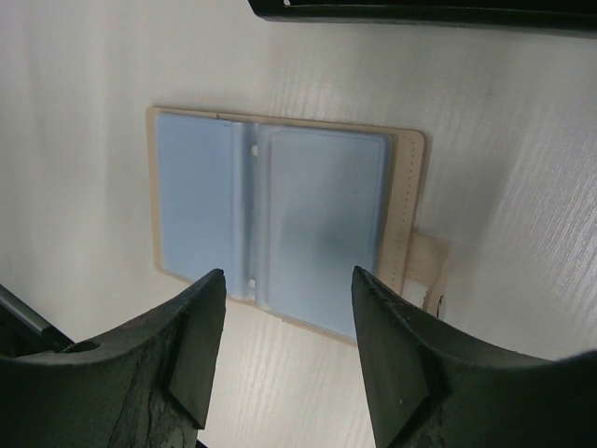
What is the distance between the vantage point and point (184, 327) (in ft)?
0.294

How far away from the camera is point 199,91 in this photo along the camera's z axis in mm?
193

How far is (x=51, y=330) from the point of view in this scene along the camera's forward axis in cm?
35.5

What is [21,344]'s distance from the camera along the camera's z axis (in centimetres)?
37.6

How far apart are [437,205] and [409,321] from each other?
2.70 inches

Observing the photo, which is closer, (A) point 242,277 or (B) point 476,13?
(B) point 476,13

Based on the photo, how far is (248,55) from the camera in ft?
0.567

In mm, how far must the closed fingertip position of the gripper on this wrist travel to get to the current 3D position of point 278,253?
43

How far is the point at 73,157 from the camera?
0.265 metres

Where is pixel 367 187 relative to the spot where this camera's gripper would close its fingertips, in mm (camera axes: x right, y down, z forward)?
(33, -37, 7)

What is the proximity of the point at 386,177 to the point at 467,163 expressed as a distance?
3.1 cm

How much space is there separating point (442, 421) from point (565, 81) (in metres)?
0.115

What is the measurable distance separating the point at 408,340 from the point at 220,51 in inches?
6.40

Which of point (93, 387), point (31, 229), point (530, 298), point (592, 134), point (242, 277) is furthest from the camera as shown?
point (31, 229)

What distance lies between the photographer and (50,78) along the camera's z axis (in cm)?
25.7

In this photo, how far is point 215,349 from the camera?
12.9 centimetres

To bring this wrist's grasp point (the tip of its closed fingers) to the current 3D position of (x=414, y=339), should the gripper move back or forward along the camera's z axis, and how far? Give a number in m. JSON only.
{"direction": "back", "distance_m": 0.069}

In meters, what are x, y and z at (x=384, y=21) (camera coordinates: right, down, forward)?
(0.028, -0.068, 0.119)

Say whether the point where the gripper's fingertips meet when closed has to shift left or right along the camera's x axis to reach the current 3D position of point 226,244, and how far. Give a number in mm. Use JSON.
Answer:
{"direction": "left", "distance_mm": 37}

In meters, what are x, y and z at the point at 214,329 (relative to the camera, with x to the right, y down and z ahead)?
(-0.029, 0.035, 0.124)

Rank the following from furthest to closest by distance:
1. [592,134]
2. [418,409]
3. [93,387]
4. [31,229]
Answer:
1. [31,229]
2. [592,134]
3. [418,409]
4. [93,387]

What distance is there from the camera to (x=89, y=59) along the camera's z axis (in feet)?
0.759

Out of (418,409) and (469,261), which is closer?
(418,409)

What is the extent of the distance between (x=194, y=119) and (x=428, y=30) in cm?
12.3

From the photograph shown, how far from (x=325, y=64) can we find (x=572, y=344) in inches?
5.73

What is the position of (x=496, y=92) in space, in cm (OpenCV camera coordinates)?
(6.9, -4.7, 12.7)

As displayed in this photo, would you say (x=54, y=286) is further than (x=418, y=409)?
Yes
